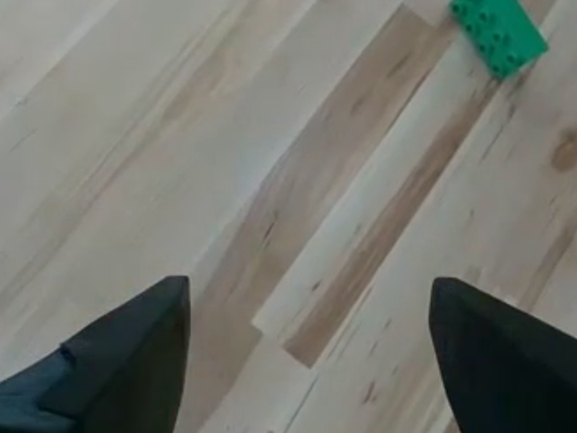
Input: What is the distance between the camera and the spot at pixel column 387, row 347?
(1) 0.341 m (2) 0.239 m
Output: (1) 0.341 m
Input: How far off is the spot at pixel column 0, row 152 from whoever took this picture?
(1) 0.801 m (2) 0.305 m (3) 1.299 m (4) 0.494 m
Output: (2) 0.305 m
Input: At what distance from the camera does the spot at pixel column 262, row 350 appear?
(1) 0.216 m (2) 0.323 m
Output: (2) 0.323 m
